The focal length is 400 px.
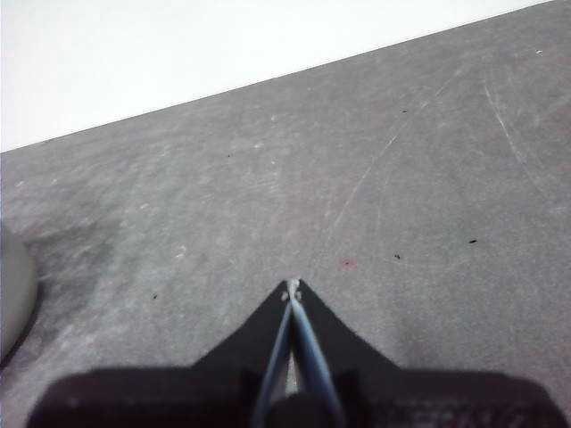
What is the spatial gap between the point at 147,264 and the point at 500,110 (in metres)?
0.381

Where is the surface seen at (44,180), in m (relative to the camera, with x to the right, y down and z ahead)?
(-0.380, -0.050, 0.619)

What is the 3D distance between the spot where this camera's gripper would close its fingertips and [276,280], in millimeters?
172

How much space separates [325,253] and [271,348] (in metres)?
0.229

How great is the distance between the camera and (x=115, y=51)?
2.336ft

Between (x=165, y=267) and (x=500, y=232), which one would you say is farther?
(x=165, y=267)

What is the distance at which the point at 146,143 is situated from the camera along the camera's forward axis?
631 millimetres

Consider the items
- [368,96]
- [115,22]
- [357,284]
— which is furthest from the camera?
[115,22]

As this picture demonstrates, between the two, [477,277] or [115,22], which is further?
[115,22]

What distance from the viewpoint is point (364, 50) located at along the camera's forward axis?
27.86 inches

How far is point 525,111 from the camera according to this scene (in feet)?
1.308

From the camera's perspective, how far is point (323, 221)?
0.346 metres

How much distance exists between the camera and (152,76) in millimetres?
736

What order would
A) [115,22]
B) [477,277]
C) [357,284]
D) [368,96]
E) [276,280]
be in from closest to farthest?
1. [477,277]
2. [357,284]
3. [276,280]
4. [368,96]
5. [115,22]

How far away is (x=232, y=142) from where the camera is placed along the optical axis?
21.41 inches

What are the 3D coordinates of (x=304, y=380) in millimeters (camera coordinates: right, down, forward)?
(3, 44, 105)

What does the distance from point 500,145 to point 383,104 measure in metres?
0.177

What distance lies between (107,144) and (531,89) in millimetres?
619

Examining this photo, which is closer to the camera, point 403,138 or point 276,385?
point 276,385

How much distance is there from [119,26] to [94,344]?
0.587 metres

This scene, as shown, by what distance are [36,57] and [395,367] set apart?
853 mm

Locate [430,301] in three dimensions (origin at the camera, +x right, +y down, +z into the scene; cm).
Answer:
(8.6, 5.5, 25.0)

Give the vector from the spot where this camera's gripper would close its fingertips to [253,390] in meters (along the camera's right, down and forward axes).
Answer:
(-0.006, 0.004, -0.066)

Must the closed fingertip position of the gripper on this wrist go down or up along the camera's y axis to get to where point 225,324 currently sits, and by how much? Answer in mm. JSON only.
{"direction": "down", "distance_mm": 53}

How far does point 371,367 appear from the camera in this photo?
7.9cm

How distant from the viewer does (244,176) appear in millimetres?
454

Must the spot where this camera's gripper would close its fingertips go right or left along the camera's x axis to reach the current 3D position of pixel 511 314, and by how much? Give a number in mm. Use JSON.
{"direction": "right", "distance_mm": 124}
